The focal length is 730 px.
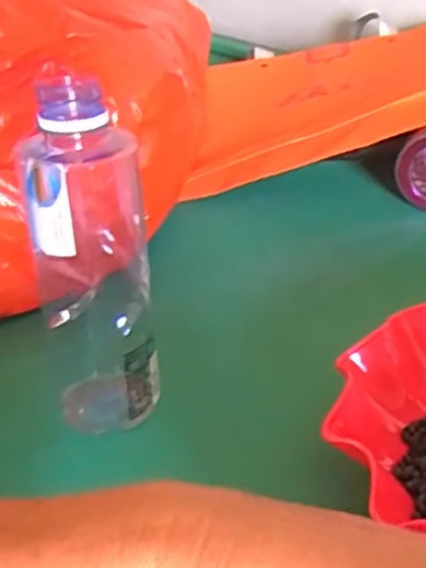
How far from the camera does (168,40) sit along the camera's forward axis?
52.3cm

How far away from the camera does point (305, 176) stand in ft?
2.005

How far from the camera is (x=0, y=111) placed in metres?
0.449

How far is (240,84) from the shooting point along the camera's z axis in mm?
732

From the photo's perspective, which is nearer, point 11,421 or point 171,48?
point 11,421

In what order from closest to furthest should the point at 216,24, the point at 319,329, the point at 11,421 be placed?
the point at 11,421
the point at 319,329
the point at 216,24

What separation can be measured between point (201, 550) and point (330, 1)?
73.2 centimetres

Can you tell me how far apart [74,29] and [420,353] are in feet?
0.919

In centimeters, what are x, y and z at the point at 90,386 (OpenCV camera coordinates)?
(-7.2, 6.0, 43.0)

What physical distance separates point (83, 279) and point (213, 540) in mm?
212

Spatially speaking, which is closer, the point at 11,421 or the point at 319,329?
the point at 11,421

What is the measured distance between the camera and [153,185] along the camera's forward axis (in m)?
0.516

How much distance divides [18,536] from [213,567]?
0.213ft

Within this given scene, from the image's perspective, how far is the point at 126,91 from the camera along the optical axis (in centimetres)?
45.3

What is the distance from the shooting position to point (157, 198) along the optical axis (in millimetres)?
532

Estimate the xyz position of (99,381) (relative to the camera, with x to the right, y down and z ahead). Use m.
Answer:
(-0.066, 0.057, 0.430)

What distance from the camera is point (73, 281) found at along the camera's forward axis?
392 millimetres

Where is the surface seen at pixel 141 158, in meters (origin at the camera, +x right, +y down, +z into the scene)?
(-0.047, -0.083, 0.482)

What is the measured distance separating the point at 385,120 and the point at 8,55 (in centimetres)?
28.7

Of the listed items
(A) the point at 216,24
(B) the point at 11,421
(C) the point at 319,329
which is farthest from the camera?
(A) the point at 216,24

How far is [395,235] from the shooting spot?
0.563m

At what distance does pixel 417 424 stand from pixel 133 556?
205 mm
